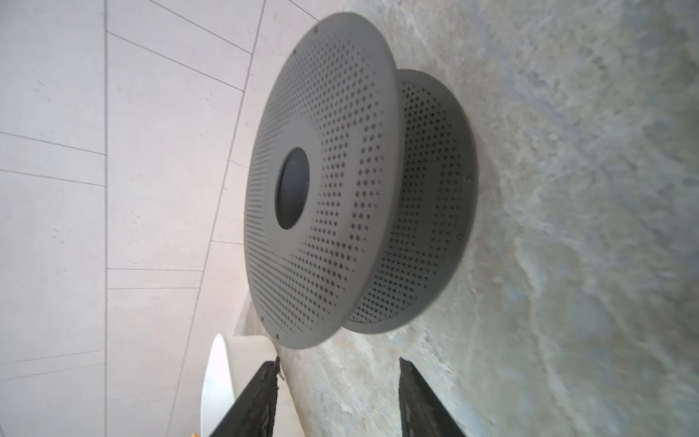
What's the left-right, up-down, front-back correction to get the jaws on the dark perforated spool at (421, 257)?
Right by 5.6 cm, up by 0.5 cm, forward by 7.2 cm
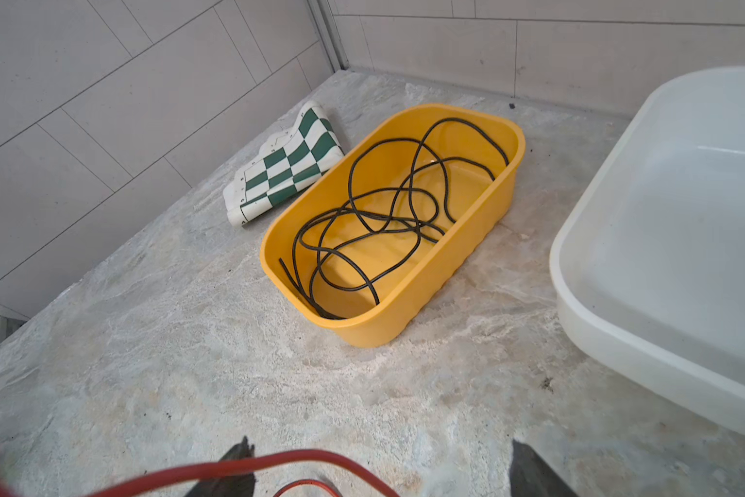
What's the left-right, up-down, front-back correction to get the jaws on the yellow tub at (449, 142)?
Right by 8.3 cm, up by 4.9 cm, forward by 32.5 cm
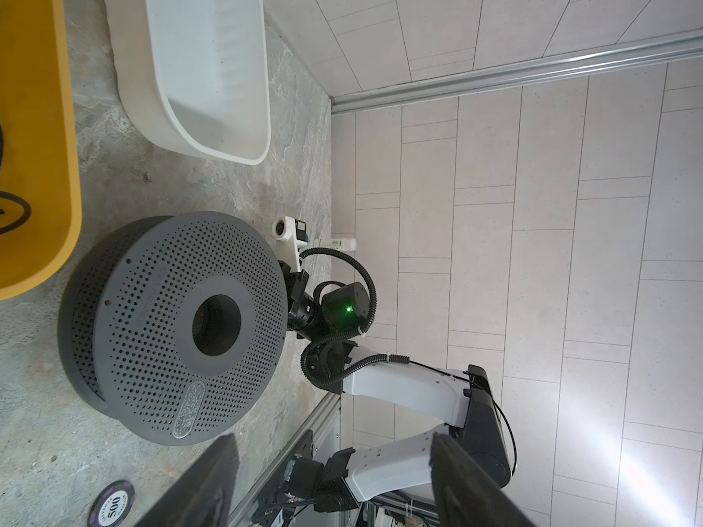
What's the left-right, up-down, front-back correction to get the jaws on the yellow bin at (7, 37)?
Left by 19.7 cm, up by 13.2 cm, forward by 16.5 cm
